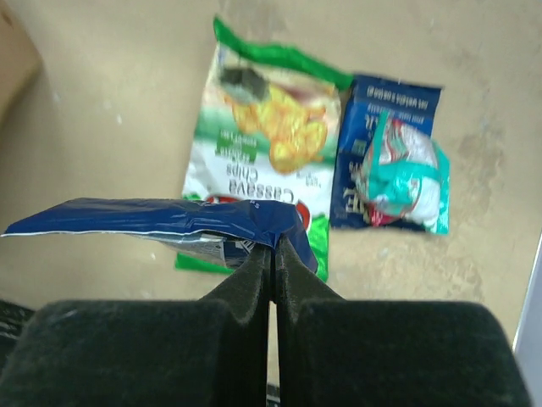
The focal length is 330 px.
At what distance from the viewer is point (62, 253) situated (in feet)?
1.207

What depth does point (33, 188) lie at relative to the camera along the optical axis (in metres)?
0.366

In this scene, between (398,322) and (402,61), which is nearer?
(398,322)

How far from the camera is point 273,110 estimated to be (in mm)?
394

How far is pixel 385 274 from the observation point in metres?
0.451

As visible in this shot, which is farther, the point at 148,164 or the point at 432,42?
the point at 432,42

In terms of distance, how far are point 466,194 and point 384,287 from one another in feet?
0.623

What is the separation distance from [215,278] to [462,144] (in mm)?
405

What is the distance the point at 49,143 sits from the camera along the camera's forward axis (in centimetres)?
37.2

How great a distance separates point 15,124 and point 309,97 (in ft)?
1.097

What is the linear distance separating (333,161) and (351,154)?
1.26 inches

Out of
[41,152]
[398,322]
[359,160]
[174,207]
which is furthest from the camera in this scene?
[359,160]

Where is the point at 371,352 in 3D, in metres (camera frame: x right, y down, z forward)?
(0.009, 0.014, 0.031)

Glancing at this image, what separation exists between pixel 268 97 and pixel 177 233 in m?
0.303

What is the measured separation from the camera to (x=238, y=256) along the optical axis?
14.1cm

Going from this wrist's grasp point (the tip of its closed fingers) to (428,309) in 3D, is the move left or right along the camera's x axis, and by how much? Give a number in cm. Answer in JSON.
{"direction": "right", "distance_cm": 1.7}

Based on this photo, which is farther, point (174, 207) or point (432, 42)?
point (432, 42)

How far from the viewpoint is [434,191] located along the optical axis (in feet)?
1.370

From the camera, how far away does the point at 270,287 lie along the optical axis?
0.293 feet

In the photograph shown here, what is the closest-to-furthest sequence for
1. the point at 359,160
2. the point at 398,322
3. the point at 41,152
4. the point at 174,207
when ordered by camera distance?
the point at 398,322 < the point at 174,207 < the point at 41,152 < the point at 359,160

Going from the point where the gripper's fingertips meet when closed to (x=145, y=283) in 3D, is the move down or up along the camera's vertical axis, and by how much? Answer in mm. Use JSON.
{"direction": "down", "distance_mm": 72}

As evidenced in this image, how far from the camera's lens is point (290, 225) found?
14.6cm

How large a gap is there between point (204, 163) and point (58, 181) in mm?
166

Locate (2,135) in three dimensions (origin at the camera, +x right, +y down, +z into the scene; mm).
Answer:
(-303, -80, 363)

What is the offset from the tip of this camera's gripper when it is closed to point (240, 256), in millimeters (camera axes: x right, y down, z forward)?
(-14, 4, -10)

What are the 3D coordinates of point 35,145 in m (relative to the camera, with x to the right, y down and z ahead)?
(-0.271, -0.070, 0.369)

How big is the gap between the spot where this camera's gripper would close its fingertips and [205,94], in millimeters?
269
